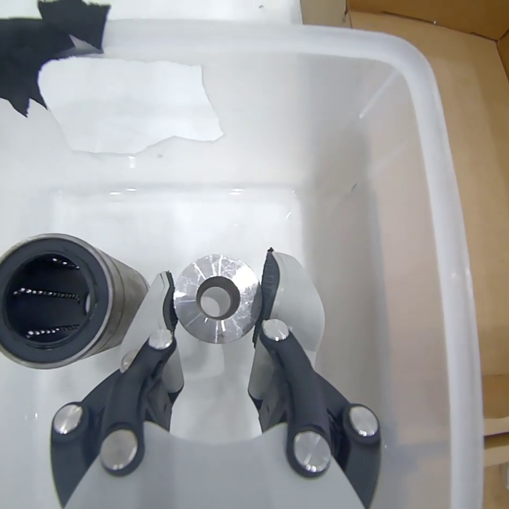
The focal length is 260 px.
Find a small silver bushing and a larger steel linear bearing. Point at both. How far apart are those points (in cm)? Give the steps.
Small silver bushing: at (241, 285), depth: about 11.3 cm
Larger steel linear bearing: at (117, 296), depth: about 10.0 cm
Difference across the image: about 4.9 cm
Depth difference = 11.3 - 10.0 = 1.3 cm
Distance = sqrt(difference across the image^2 + depth difference^2) = sqrt(4.9^2 + 1.3^2) = 5.1 cm
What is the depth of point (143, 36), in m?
0.08
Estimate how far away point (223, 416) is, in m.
0.16
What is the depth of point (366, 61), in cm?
8.8
